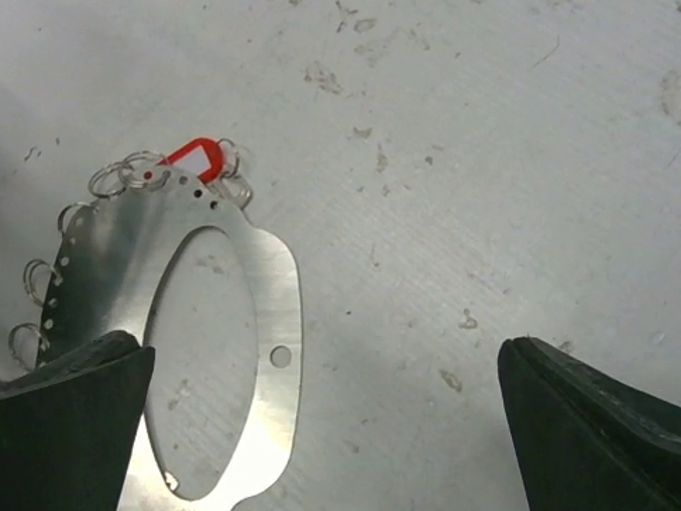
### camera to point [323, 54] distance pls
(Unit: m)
Roughly 0.288 m.

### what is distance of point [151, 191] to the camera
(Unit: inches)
Roughly 11.2 in.

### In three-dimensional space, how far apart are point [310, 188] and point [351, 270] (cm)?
It's about 4.2 cm.

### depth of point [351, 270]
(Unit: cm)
Roughly 25.7 cm.

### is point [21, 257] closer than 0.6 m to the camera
yes

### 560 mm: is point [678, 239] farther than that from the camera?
no

